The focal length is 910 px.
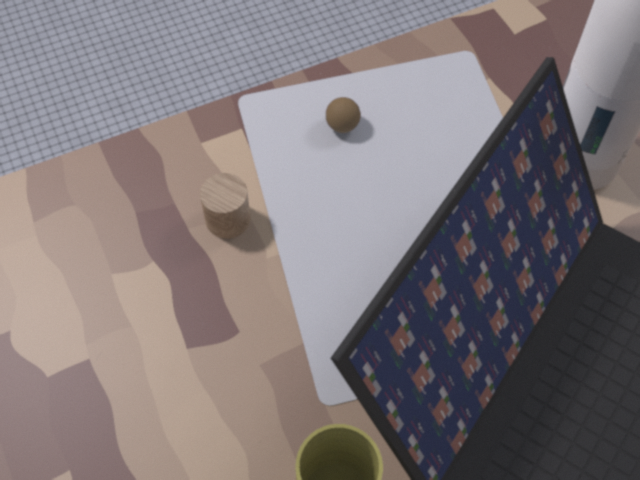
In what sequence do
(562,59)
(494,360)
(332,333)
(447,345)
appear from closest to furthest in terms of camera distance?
(447,345) < (494,360) < (332,333) < (562,59)

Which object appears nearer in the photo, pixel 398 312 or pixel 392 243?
pixel 398 312

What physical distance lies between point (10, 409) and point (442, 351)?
41.4 cm

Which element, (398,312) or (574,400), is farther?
(574,400)

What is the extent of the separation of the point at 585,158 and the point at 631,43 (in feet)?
0.565

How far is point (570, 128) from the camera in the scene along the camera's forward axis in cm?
87.1

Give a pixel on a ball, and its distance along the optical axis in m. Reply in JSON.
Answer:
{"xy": [343, 114], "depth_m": 0.996}

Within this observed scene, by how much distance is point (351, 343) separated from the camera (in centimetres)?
68.5

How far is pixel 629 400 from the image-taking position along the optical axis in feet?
2.823

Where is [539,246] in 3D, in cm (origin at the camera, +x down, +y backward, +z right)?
(0.6, -86.8, 20.9)

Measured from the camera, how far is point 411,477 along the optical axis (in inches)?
31.03

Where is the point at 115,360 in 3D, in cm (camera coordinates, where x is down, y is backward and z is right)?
(11.8, -89.2, -20.0)

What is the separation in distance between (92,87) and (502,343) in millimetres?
1351

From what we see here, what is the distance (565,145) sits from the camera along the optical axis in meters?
0.869

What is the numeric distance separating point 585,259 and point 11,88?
1.419m

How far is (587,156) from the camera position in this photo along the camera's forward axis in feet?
3.088

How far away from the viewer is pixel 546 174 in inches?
33.55

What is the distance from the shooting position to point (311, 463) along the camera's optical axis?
804 mm
